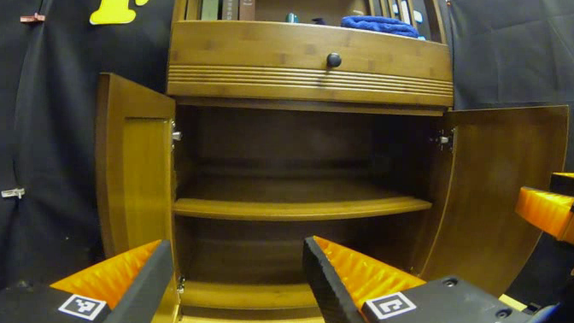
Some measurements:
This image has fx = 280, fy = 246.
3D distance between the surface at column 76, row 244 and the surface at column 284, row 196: 882 mm
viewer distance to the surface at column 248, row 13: 613 mm
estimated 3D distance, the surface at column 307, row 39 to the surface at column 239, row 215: 371 mm
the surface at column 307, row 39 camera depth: 432 mm
